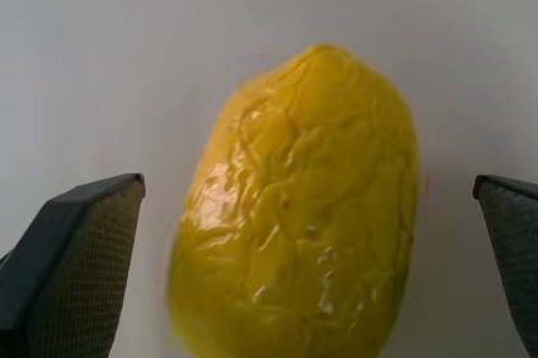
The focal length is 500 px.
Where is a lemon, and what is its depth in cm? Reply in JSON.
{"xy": [297, 230], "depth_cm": 8.3}
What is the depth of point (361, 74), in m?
0.102
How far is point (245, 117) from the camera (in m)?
0.094
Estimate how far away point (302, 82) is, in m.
0.098
